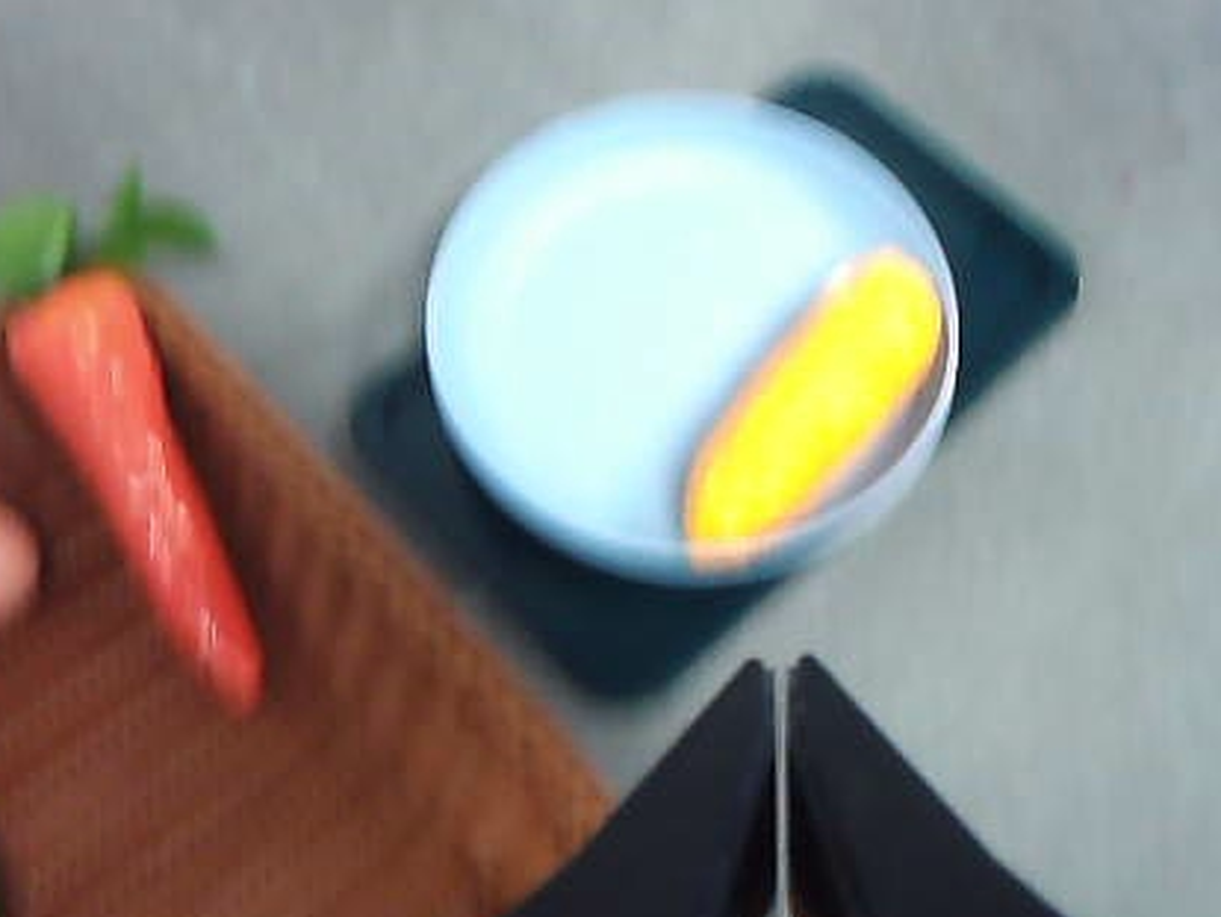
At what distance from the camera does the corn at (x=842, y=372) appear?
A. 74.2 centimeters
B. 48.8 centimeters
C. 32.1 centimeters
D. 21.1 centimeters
B
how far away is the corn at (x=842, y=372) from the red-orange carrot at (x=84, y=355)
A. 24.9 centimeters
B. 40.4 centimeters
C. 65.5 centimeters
A
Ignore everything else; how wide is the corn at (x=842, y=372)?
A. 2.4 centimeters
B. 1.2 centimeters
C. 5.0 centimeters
C
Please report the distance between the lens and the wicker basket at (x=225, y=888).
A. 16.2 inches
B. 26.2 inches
A
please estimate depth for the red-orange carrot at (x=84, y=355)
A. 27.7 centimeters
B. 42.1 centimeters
B
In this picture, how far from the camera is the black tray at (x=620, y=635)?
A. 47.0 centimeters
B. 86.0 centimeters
A
